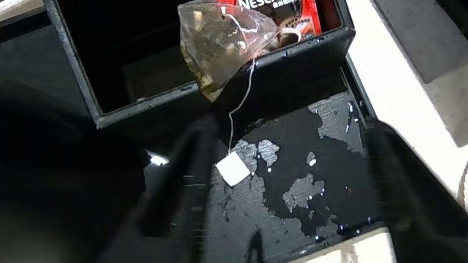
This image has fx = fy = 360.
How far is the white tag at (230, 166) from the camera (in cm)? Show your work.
Real span: about 2.1 cm
Edges: (223, 158), (241, 180)
Apparent span = sqrt((241 - 223)^2 + (180 - 158)^2) = 28 px
Depth = focal length * real span / apparent span = 360 * 2.1 / 28 = 27.0 cm
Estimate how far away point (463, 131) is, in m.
0.263
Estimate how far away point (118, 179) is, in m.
0.244
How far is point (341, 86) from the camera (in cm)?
26.5
